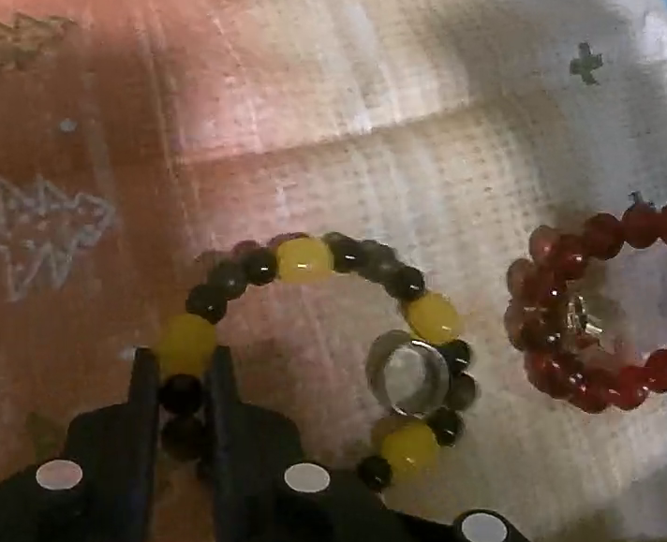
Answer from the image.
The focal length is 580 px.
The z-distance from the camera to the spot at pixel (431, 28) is 0.18 m.
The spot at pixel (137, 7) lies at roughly 0.16 m from the camera.
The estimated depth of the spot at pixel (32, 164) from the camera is 0.14 m.
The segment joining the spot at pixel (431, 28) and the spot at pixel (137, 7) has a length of 0.10 m.
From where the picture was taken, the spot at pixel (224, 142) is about 0.15 m away.
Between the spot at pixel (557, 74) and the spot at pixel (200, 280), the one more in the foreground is the spot at pixel (200, 280).
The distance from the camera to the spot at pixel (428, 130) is 0.17 m.
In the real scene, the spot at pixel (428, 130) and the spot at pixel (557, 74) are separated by 0.06 m, point to point.
